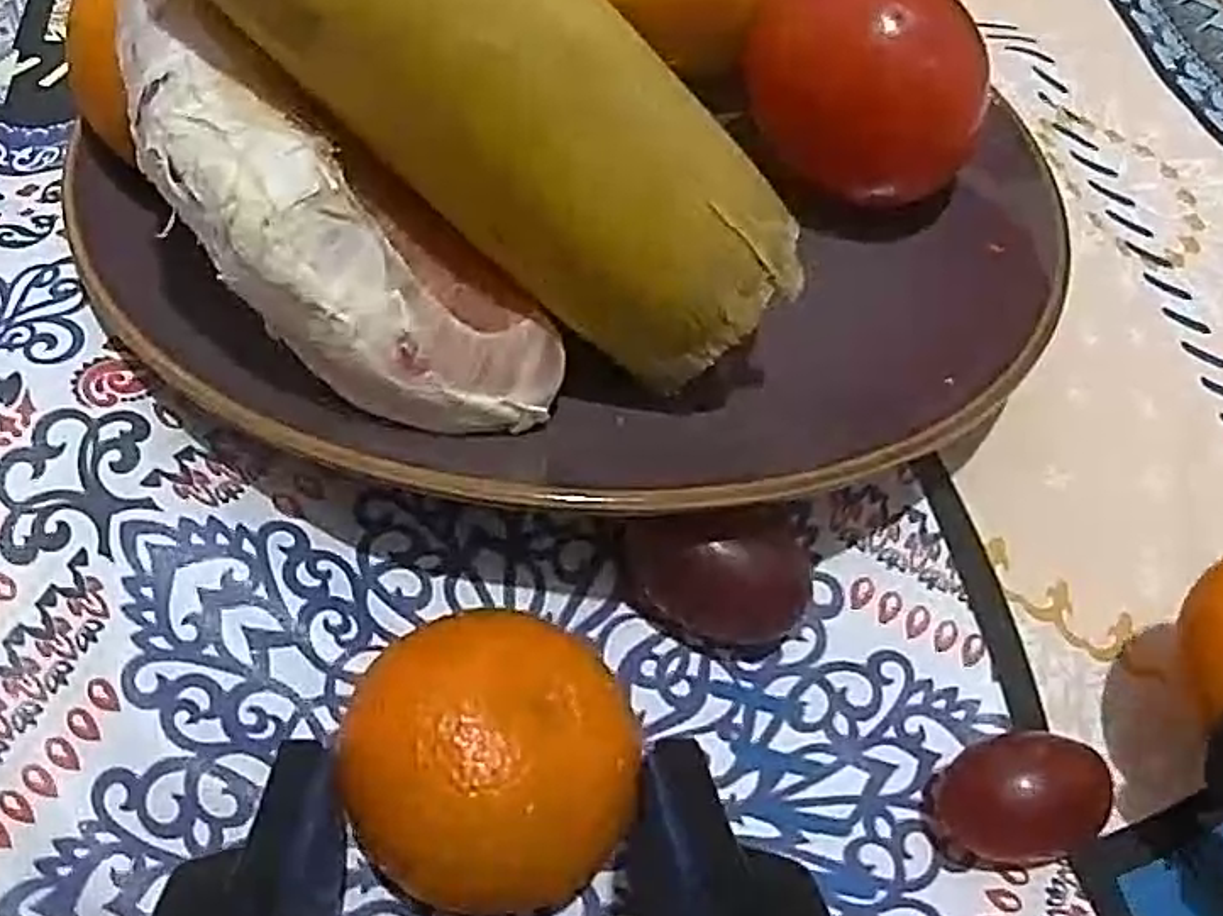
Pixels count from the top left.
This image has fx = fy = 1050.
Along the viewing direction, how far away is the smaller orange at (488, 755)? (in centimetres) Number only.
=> 11.0
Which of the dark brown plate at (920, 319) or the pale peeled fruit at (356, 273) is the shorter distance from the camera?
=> pale peeled fruit
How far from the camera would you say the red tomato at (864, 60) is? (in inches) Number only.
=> 6.5
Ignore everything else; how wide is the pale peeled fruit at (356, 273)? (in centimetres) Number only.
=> 2.5
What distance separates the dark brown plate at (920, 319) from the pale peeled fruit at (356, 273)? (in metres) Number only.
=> 0.101
